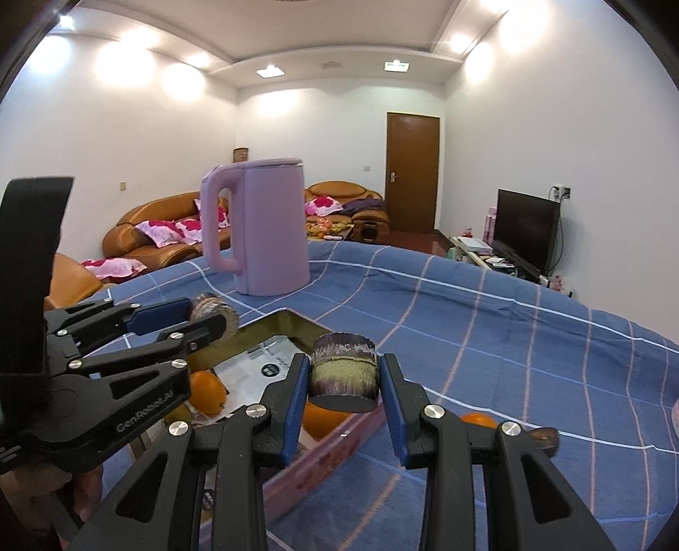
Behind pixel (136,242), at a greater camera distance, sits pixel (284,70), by 1.37 metres.
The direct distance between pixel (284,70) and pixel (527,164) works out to 3.74 metres.
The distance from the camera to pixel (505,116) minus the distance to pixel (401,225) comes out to -2.61 metres.
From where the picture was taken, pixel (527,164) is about 1.50 metres away.
